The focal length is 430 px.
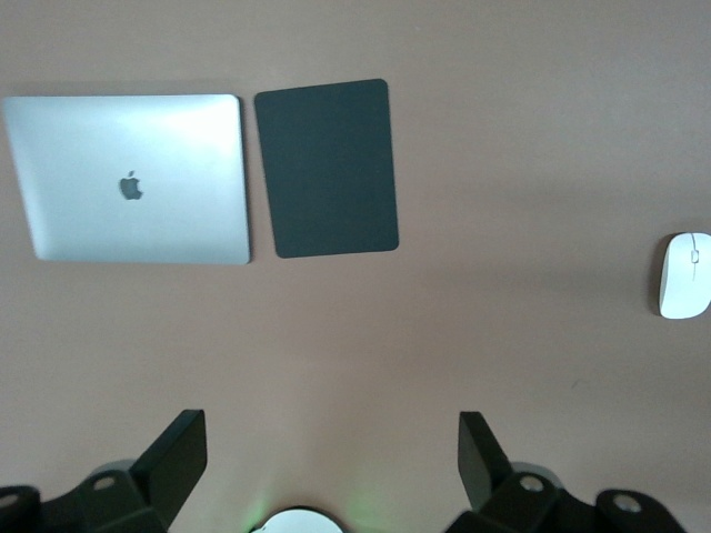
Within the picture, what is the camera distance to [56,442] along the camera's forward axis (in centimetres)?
69.4

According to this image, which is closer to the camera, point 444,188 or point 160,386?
point 444,188

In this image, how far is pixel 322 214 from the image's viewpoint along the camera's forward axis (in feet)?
1.824

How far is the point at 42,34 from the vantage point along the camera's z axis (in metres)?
0.516

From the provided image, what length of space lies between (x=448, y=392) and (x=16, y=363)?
657mm

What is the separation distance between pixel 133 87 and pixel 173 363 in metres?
0.380

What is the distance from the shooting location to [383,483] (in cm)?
67.2

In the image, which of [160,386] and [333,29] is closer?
[333,29]

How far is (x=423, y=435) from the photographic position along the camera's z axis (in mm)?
641

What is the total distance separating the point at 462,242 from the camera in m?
0.554

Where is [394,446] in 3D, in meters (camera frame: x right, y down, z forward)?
(0.054, 0.266, 0.651)

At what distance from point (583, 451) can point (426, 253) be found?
1.263ft

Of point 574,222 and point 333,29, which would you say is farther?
point 574,222

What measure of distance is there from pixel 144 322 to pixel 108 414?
0.181m

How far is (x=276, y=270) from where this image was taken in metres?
0.583

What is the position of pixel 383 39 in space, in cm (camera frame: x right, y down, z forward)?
(2.8, -26.7, 49.3)

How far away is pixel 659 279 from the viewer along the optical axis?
0.551 meters
